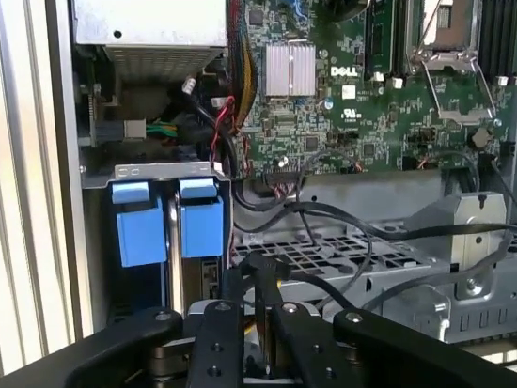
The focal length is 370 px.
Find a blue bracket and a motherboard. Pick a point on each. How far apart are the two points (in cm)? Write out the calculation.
Blue bracket: pixel (140, 223), depth ≈ 17.3 cm
Motherboard: pixel (364, 35), depth ≈ 33.0 cm
Gap in the image plane ≈ 22.2 cm
Depth gap = 33.0 - 17.3 = 15.7 cm
Straight-line distance = sqrt(gap in the image plane^2 + depth gap^2) = sqrt(22.2^2 + 15.7^2) = 27.2 cm
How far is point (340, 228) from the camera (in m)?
0.367
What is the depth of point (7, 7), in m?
0.289
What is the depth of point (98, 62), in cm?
18.2
